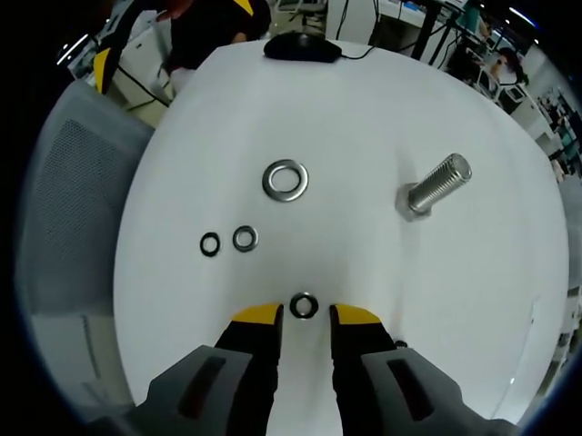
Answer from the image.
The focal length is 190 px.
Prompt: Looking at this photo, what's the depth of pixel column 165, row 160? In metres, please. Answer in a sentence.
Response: In this image, the depth of pixel column 165, row 160 is roughly 0.157 m.

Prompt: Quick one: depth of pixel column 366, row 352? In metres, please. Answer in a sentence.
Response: Pixel column 366, row 352 has a depth from the camera of 0.061 m.

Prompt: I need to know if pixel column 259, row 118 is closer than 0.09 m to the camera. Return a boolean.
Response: false

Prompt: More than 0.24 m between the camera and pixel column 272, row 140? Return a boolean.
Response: false

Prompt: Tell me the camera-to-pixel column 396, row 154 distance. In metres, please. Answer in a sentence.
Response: The distance from the camera to pixel column 396, row 154 is 0.150 m.

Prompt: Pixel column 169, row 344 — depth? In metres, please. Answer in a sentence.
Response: The distance between the lens and pixel column 169, row 344 is 0.111 m.

